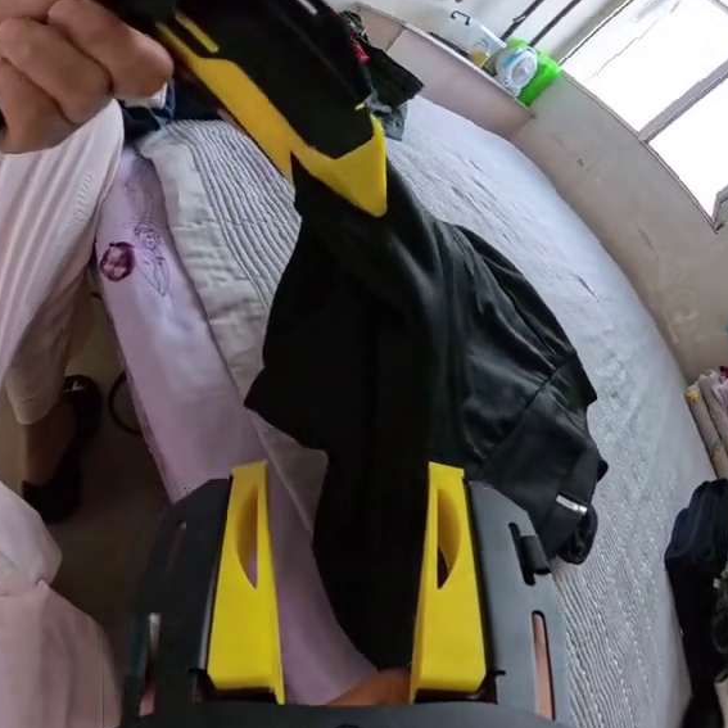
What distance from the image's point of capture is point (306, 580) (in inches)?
7.26

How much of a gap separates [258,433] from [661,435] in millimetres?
979

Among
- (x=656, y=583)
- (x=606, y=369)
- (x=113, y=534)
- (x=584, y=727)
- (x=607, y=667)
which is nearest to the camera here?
(x=584, y=727)

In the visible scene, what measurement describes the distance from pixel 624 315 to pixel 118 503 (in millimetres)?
1555

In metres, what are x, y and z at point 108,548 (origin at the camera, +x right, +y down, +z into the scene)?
(-0.469, 0.304, 0.490)

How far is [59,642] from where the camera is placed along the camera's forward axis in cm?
14.3

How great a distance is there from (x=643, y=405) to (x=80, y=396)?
1248mm

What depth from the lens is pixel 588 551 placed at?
10.51 inches

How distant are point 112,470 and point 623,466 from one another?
3.052 ft

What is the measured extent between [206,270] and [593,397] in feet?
1.638

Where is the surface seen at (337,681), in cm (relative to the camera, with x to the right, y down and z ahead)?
(-1.5, 18.3, 15.6)

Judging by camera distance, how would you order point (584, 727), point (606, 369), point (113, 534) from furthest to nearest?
point (606, 369) > point (113, 534) > point (584, 727)

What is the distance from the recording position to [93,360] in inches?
26.45

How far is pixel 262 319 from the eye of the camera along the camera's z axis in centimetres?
27.1

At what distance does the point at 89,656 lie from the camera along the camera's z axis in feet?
0.545

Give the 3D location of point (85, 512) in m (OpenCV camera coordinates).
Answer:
(-0.520, 0.241, 0.504)

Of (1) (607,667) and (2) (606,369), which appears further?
(2) (606,369)

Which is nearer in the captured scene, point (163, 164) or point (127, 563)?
point (163, 164)

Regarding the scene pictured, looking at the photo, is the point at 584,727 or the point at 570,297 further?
the point at 570,297

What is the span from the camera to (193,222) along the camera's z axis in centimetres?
29.1

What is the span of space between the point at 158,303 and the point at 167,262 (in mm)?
42

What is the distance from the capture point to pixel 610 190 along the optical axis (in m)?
1.629

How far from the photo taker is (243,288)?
0.279 meters
